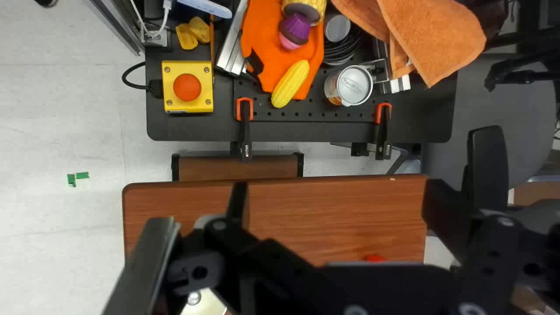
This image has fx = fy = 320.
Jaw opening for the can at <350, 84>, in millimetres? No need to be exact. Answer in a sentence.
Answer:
I'd put it at 85 mm.
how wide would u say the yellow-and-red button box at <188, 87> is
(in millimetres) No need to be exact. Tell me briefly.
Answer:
About 76 mm across.
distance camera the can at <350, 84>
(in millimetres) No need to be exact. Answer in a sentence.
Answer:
That's 539 mm.
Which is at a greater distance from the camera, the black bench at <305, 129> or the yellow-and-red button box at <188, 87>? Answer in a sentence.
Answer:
The black bench is further away.
